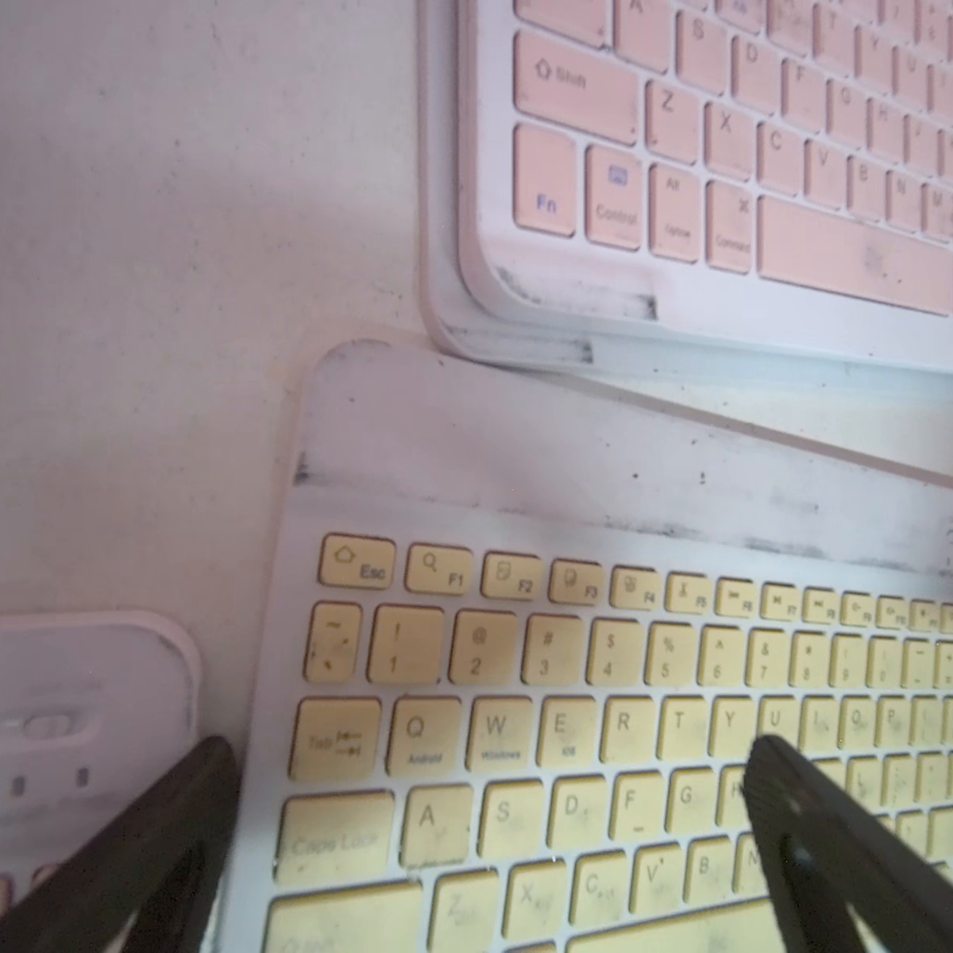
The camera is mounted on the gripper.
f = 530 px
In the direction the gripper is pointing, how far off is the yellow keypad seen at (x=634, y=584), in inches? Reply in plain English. The forward offset of the yellow keypad seen at (x=634, y=584) from the gripper's fingertips along the approach axis is 1.7 in.
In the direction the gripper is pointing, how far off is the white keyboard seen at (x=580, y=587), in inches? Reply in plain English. The forward offset of the white keyboard seen at (x=580, y=587) from the gripper's fingertips along the approach axis is 1.5 in.
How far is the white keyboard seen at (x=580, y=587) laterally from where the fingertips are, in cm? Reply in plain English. The off-center distance of the white keyboard seen at (x=580, y=587) from the gripper centerline is 2.1 cm right.
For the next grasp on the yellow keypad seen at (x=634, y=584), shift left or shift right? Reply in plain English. Relative to the end effector, the yellow keypad seen at (x=634, y=584) falls on the right.
